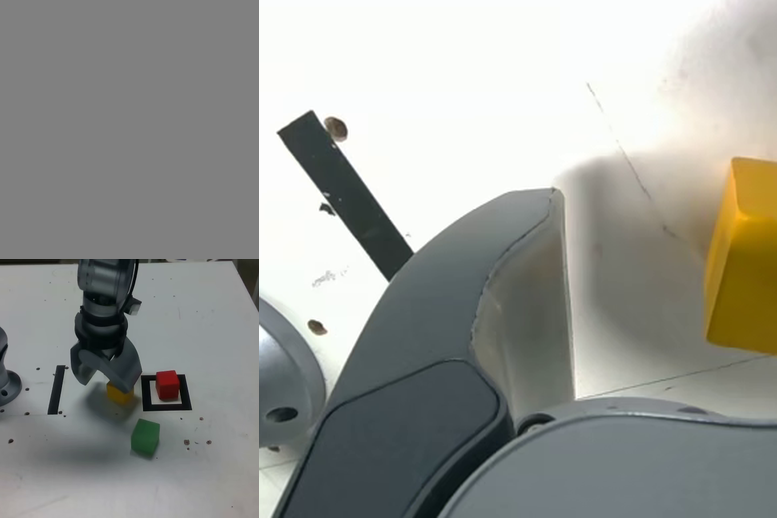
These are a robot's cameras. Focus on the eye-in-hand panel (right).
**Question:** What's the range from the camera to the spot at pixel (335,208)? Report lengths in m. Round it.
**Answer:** The spot at pixel (335,208) has a depth from the camera of 0.21m.

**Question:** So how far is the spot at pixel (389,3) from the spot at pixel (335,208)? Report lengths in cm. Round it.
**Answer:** Between the spot at pixel (389,3) and the spot at pixel (335,208), the distance is 8cm.

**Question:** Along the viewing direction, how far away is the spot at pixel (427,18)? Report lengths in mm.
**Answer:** Measured from the camera, the spot at pixel (427,18) is 157mm away.

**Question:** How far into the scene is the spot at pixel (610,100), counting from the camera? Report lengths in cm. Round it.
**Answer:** Measured from the camera, the spot at pixel (610,100) is 15cm away.

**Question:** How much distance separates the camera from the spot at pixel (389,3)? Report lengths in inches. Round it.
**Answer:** The spot at pixel (389,3) appears at a camera distance of 6in.

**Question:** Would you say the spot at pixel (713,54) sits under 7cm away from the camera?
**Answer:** No

